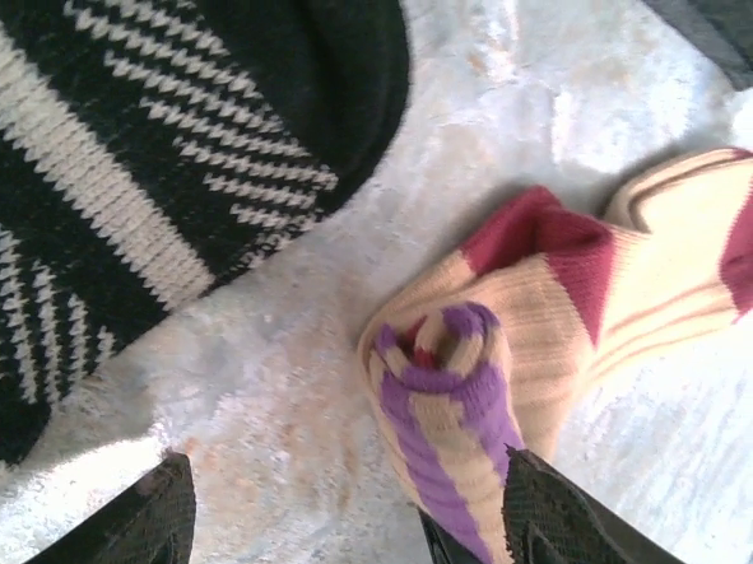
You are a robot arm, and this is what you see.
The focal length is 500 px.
* **the roll at (x=446, y=406) vertical alignment error from the gripper axis, hand camera (millimeters; count down as positive):** -3
* **sideways alignment to the roll at (x=446, y=406) (millimeters; count right as positive):** 21
* **end effector advance needed to reach the roll at (x=446, y=406) (millimeters):** 18
